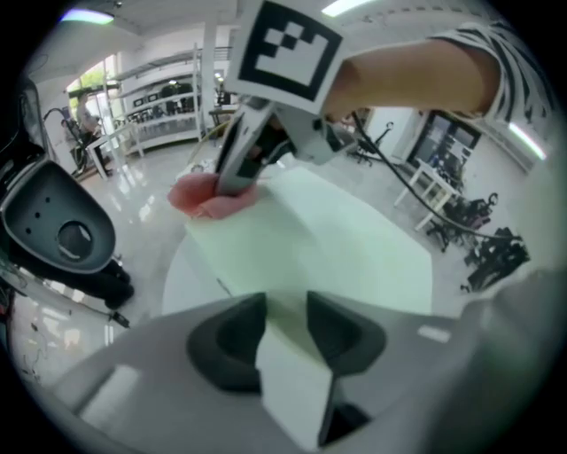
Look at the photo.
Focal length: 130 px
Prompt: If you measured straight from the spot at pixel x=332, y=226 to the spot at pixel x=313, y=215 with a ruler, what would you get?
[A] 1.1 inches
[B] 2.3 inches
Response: A

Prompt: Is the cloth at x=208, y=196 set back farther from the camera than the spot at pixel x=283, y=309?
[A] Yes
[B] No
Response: A

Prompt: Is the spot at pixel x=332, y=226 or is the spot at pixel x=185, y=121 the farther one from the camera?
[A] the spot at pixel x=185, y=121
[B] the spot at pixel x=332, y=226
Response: A

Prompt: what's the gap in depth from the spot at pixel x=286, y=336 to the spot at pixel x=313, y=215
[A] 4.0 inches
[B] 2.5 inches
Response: B

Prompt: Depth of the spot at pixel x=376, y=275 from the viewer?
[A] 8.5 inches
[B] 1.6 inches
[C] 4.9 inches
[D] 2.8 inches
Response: C

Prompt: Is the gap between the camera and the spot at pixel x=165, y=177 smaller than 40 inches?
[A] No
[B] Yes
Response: A

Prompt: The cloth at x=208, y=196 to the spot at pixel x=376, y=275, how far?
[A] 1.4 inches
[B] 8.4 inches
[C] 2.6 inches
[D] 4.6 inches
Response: B

